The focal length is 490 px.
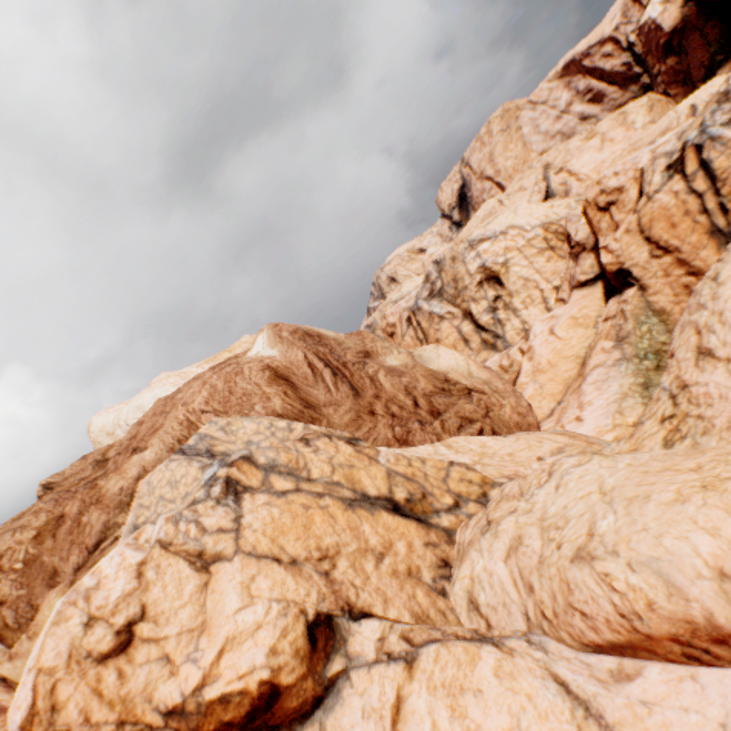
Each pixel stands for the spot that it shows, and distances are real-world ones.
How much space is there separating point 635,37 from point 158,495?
86938 millimetres

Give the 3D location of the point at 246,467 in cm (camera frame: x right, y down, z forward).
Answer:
(-256, 221, 1024)

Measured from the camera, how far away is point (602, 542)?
666 centimetres

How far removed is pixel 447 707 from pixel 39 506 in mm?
14822

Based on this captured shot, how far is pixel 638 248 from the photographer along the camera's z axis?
24.4 metres

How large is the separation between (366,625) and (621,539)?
4.04m

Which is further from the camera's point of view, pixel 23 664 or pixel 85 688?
pixel 23 664

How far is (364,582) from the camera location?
8674 mm

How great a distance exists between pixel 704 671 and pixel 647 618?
893 millimetres

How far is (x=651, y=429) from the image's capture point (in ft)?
28.5

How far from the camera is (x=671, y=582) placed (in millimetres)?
5777

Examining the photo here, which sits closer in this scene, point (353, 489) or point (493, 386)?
point (353, 489)

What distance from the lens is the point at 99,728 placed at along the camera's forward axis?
634cm

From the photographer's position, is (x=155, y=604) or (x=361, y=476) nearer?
(x=155, y=604)

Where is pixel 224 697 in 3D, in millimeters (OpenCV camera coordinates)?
(-2032, 4806, 6664)

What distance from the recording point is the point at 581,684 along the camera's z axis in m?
6.15

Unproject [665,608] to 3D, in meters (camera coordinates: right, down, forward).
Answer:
(3.51, 2.88, 5.76)

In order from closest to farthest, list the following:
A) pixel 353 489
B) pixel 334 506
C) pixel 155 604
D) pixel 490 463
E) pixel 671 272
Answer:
pixel 155 604 → pixel 334 506 → pixel 353 489 → pixel 490 463 → pixel 671 272

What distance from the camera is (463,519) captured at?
36.9ft

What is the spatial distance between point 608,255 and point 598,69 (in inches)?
2654

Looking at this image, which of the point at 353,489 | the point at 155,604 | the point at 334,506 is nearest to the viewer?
the point at 155,604

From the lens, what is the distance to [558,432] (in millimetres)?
20495

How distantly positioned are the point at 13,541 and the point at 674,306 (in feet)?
90.1
